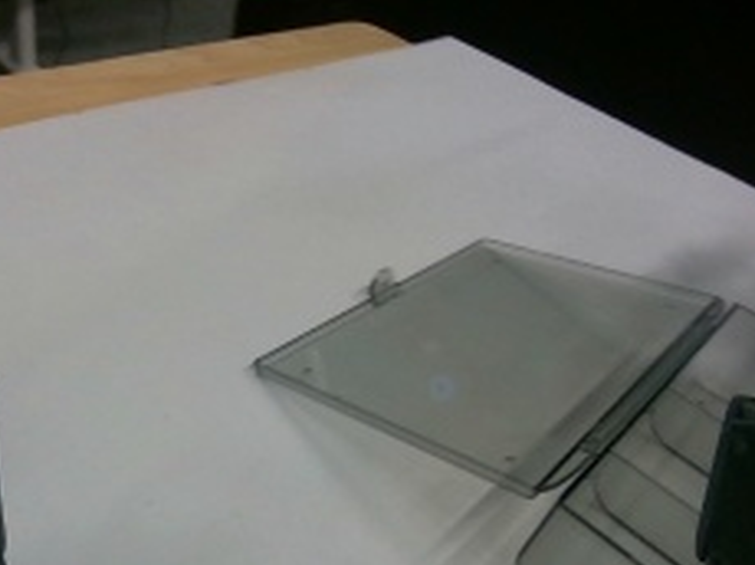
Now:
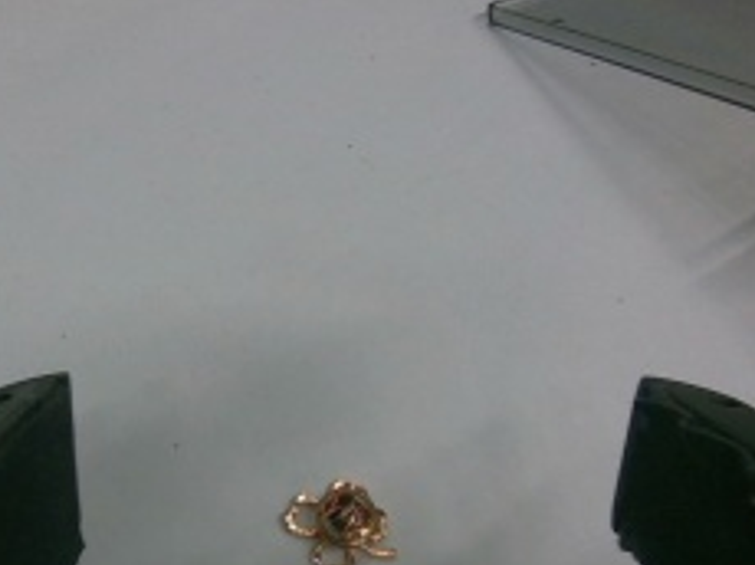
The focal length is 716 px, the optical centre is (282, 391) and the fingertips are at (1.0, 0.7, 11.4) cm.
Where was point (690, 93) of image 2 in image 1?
[396, 440]
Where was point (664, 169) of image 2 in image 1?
[395, 486]
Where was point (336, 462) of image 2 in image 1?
out of view
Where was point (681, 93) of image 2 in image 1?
[390, 439]
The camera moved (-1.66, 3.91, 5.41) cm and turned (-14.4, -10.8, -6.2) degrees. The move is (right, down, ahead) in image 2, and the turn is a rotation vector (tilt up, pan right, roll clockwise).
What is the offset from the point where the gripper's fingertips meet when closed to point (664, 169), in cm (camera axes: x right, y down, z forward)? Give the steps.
Match in image 1: (395, 486)
Lens distortion: small
Without the rotation = (395, 486) rotated by (14.4, 10.8, 6.2) degrees = (537, 325)
Parallax in y = 325 - 169 = 156 px
Pixels from centre = 325 - 391 = -66 px
Depth = (focal length * move down - pixels from centre * move ahead) / parallax = (716 * 3.91 - (-66) * 5.41) / 156 = (2799.56 - (-357.06)) / 156 = 3156.62 / 156 = 20.2 cm
Right of the camera: about 10.9 cm
Down from the camera: about -6.4 cm
Offset = (right, down, depth) - fingertips = (10.9, -6.4, 20.2) - (1.0, 0.7, 11.4) = (9.9, -7.1, 8.8) cm
Would closing now pinch that exact spot? no
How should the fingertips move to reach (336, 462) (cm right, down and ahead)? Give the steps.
Match in image 1: out of view, so can't triangulate
Estimated depth: about 14.7 cm
Right of the camera = (x - centre x) * depth / focal length = (336 - 282) * 14.7 / 716 = 1.1 cm
Down from the camera = (y - centre y) * depth / focal length = (462 - 391) * 14.7 / 716 = 1.5 cm
Offset = (right, down, depth) - fingertips = (1.1, 1.5, 14.7) - (1.0, 0.7, 11.4) = (0.1, 0.8, 3.3) cm
Would closing now pinch that exact spot? no
